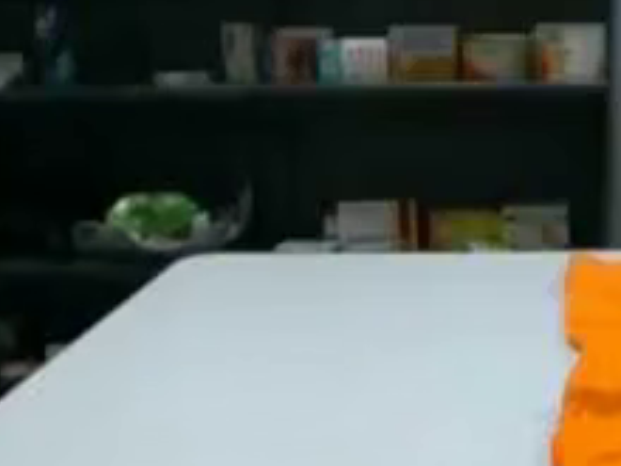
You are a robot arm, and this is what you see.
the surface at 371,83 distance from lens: 197.3 centimeters
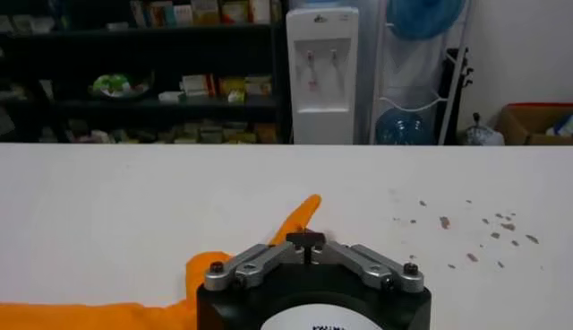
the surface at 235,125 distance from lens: 180.6 centimeters
